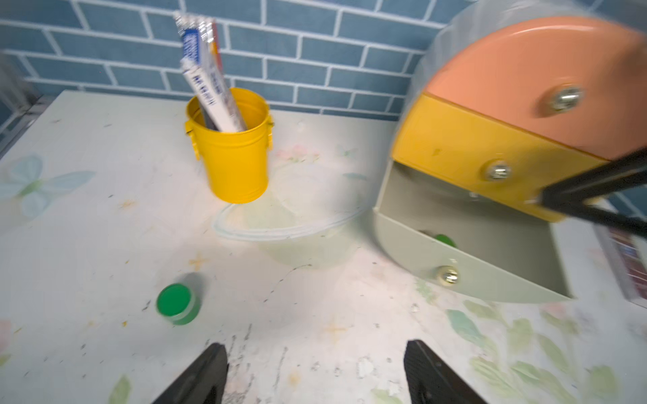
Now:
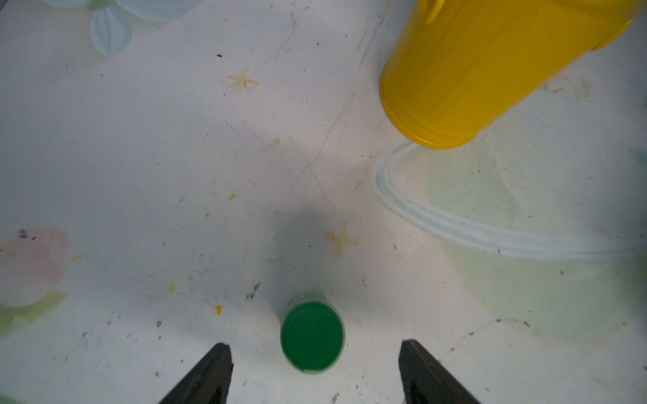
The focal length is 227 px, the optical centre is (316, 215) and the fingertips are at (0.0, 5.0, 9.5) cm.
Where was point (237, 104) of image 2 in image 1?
[125, 215]
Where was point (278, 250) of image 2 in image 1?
[159, 279]
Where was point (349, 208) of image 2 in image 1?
[201, 244]
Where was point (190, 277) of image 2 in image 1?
[102, 313]
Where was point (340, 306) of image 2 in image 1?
[202, 294]
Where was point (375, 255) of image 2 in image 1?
[220, 262]
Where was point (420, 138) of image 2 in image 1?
[235, 200]
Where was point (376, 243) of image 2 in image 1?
[219, 256]
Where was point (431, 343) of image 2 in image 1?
[260, 293]
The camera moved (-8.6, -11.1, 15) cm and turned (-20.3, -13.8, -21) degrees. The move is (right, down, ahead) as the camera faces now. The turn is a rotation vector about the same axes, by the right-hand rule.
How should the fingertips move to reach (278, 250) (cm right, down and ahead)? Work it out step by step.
Same point in image 1: (159, 279)
Lens distortion: small
With the camera's turn undone = (159, 279) rotated by (20.3, 13.8, 21) degrees = (231, 152)
Shift in y = 152 - 250 = -98 px
Pixels from centre = 152 - 215 = -63 px
Depth = (focal length * move down - pixels from centre * move ahead) / shift = (227 * (-11.1) - (-63) * 15) / (-98) = (-2519.7 - (-945)) / (-98) = -1574.7 / (-98) = 16.1 cm
Right of the camera ≈ -2.7 cm
Down from the camera ≈ 2.3 cm
From the fingertips = (right, down, depth) - fingertips = (-2.7, 2.3, 16.1) - (0.0, 5.0, 9.5) = (-2.7, -2.7, 6.6) cm
If I closed now, would that point be between the fingertips? no
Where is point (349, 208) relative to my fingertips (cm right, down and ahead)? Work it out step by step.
Same point in image 1: (201, 244)
Lens distortion: small
With the camera's turn undone = (201, 244) rotated by (20.3, 13.8, 21) degrees = (271, 133)
Shift in x = 271 - 349 = -78 px
Pixels from centre = 271 - 316 = -45 px
Depth = (focal length * move right - pixels from centre * move ahead) / shift = (227 * (-8.6) - (-45) * 15) / (-78) = (-1952.2 - (-675)) / (-78) = -1277.2 / (-78) = 16.4 cm
Right of the camera = (x - centre x) * depth / focal length = (349 - 316) * 16.4 / 227 = 2.4 cm
Down from the camera = (y - centre y) * depth / focal length = (208 - 215) * 16.4 / 227 = -0.5 cm
From the fingertips = (right, down, depth) - fingertips = (2.4, -0.5, 16.4) - (0.0, 5.0, 9.5) = (2.4, -5.5, 6.9) cm
If I closed now, would that point be between the fingertips? no
